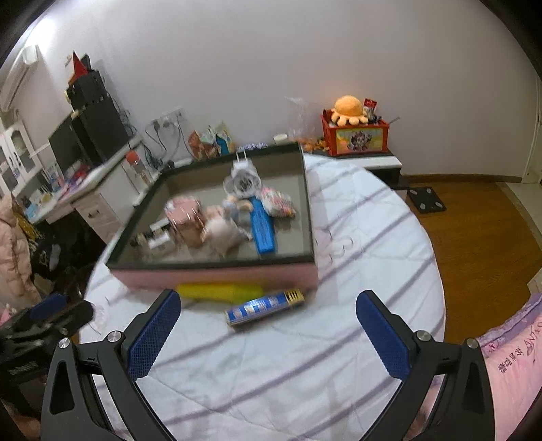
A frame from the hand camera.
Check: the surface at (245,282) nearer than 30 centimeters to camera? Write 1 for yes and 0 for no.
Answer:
1
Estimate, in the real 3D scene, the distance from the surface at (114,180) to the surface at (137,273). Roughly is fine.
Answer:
102 centimeters
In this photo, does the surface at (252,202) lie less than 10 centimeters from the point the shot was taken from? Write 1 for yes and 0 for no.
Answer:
0
